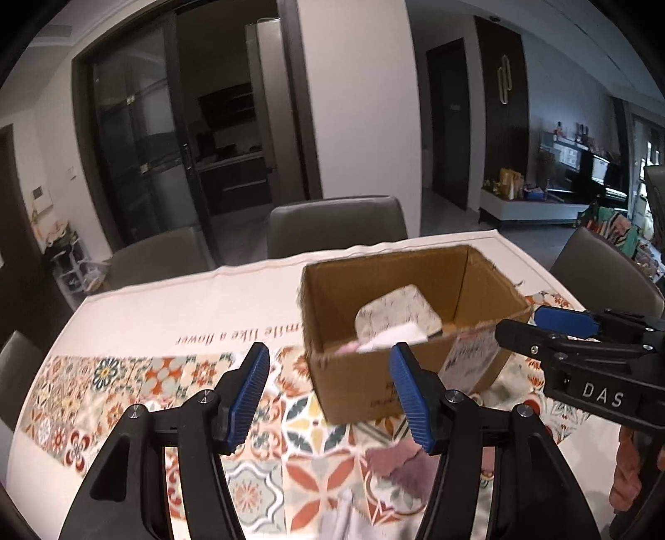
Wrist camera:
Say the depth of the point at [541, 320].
14.1 cm.
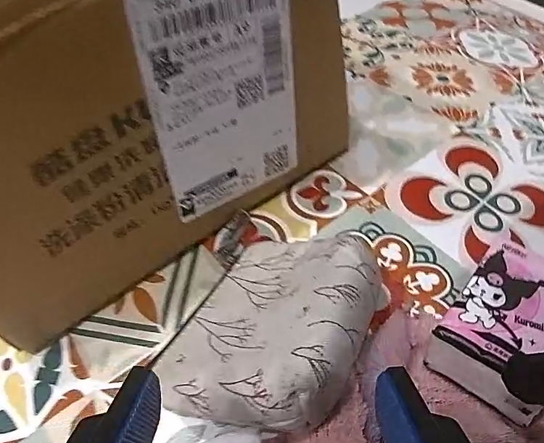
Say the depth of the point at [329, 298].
15.7 cm.
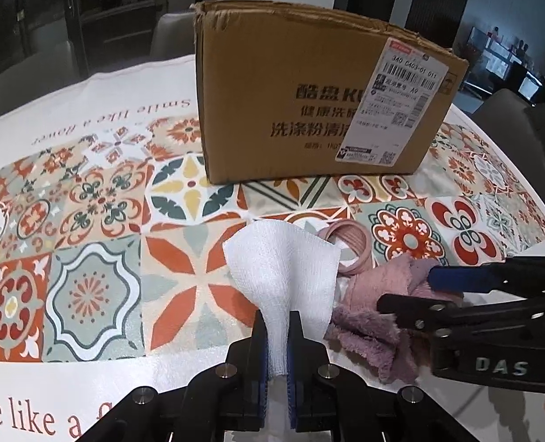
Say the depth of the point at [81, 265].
17.8 cm.
